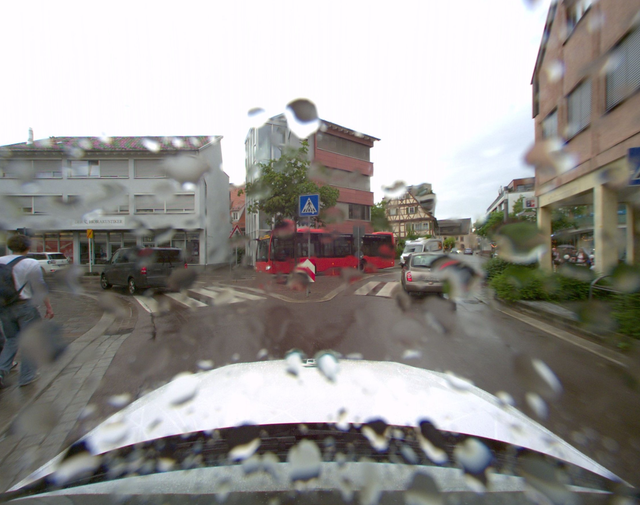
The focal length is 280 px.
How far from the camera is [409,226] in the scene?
163 feet

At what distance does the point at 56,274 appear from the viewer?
3.31m

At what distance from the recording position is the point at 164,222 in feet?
68.0

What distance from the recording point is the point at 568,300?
723 cm

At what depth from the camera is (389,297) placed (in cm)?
924

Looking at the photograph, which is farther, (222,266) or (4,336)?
(222,266)

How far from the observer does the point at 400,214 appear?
164 ft

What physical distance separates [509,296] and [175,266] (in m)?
11.1

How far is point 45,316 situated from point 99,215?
2222cm

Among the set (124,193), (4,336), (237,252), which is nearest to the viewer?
(4,336)

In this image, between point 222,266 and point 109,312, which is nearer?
point 109,312

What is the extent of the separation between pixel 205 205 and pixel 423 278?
61.8 feet

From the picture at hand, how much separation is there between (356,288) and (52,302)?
919 cm

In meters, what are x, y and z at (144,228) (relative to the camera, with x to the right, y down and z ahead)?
(-13.61, -1.80, 21.00)

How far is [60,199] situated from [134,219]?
5900mm

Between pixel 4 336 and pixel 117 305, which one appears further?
pixel 117 305

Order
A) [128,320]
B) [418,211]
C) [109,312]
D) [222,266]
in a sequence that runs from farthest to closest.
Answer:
1. [418,211]
2. [222,266]
3. [109,312]
4. [128,320]

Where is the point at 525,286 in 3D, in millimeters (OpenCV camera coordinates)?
(5398, 893, 7538)

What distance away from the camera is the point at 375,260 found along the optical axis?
68.1 ft

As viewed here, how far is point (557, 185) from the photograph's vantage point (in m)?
10.1

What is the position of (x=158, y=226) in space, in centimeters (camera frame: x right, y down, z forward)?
(-1233, -197, 2065)

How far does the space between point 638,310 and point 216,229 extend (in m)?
25.0

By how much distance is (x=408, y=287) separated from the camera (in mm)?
9028
